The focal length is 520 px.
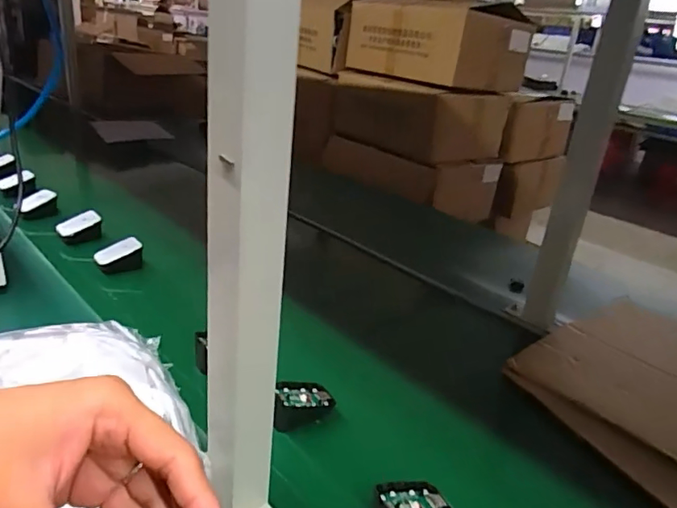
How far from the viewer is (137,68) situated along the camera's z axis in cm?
185.1

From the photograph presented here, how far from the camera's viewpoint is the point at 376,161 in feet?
5.57

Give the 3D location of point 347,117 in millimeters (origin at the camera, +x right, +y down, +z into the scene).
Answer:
(33, -481, 1830)

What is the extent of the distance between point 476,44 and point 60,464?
62.04 inches

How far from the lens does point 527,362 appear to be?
0.67 meters

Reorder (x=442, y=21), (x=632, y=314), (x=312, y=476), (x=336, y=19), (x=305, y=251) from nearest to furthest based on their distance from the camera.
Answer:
(x=312, y=476) → (x=632, y=314) → (x=305, y=251) → (x=442, y=21) → (x=336, y=19)

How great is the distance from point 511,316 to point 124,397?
685mm

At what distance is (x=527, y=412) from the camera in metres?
0.62

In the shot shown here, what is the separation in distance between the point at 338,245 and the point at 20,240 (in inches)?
21.75

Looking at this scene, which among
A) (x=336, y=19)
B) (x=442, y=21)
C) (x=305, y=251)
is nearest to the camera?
(x=305, y=251)

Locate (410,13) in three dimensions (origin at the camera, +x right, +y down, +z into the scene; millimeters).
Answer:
(223, -742, 1607)

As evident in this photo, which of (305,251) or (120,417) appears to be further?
(305,251)

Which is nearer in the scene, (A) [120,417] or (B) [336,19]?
(A) [120,417]

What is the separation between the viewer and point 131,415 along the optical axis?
230mm

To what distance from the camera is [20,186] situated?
3.483 ft

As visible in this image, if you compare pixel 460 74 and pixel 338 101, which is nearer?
pixel 460 74

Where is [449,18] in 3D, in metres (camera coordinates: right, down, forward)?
(0.316, -0.670, 1.485)

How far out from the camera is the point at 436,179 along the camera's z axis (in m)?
1.60

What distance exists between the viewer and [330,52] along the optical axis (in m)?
1.84

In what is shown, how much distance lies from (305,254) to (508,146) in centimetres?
109.3

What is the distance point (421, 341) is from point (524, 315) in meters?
0.17

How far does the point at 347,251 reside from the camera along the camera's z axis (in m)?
1.02

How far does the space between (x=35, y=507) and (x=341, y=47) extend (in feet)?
5.91
